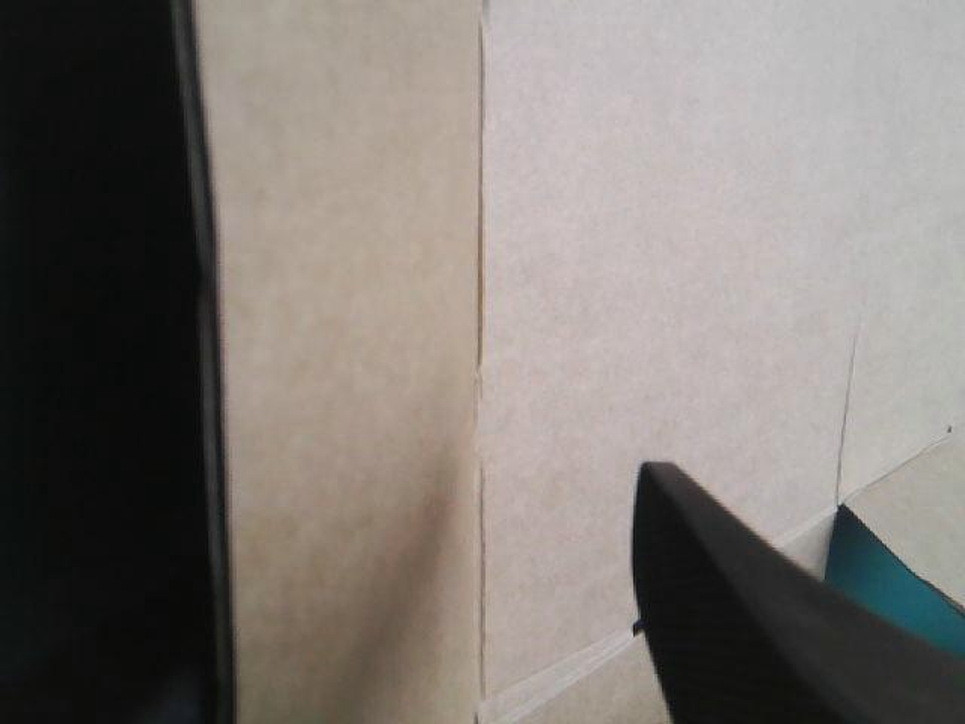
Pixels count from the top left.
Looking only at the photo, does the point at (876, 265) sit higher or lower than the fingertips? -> Higher
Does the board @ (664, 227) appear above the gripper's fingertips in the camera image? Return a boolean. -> True
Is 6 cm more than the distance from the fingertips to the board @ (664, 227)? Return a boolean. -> False
